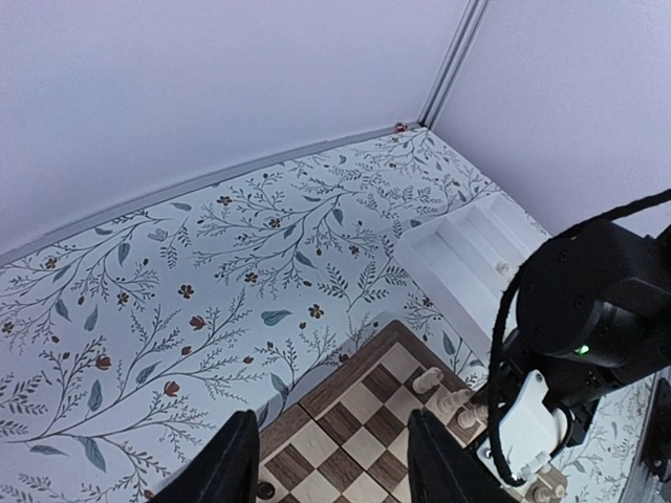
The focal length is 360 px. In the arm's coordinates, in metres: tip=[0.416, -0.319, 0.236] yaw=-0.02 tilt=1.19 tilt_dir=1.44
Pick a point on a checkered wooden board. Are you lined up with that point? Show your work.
Checkered wooden board: at (346, 453)
Where the gripper would land if lowered vertically: (268, 477)
Error right in the image: about 0.064 m
Error up in the image: about 0.024 m
Image right, in the arm's axes = (cos(yaw), sin(yaw)) = (cos(-0.02), sin(-0.02)) = (1.000, -0.020)
Image up, in the arm's axes = (-sin(yaw), cos(yaw)) = (0.020, 1.000)
Move = error right * image right + error up * image up = 0.064 * (1.000, -0.020) + 0.024 * (0.020, 1.000) = (0.064, 0.023) m
New position = tip + move = (0.416, -0.319) + (0.064, 0.023) = (0.480, -0.296) m
Length of the move = sqrt(0.064^2 + 0.023^2) = 0.068 m
Lined up (within 0.02 m)? 0.068 >= 0.02, so no
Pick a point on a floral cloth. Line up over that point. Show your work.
Floral cloth: at (215, 301)
Where the gripper would land if lowered vertically: (268, 477)
Error right in the image: about -0.069 m
Error up in the image: about 0.173 m
Image right, in the arm's axes = (cos(yaw), sin(yaw)) = (cos(-0.02), sin(-0.02)) = (1.000, -0.020)
Image up, in the arm's axes = (-sin(yaw), cos(yaw)) = (0.020, 1.000)
Move = error right * image right + error up * image up = -0.069 * (1.000, -0.020) + 0.173 * (0.020, 1.000) = (-0.066, 0.174) m
New position = tip + move = (0.416, -0.319) + (-0.066, 0.174) = (0.350, -0.145) m
Length of the move = sqrt((-0.066)^2 + 0.174^2) = 0.186 m
Lined up before the move (within 0.02 m)? 0.186 >= 0.02, so no
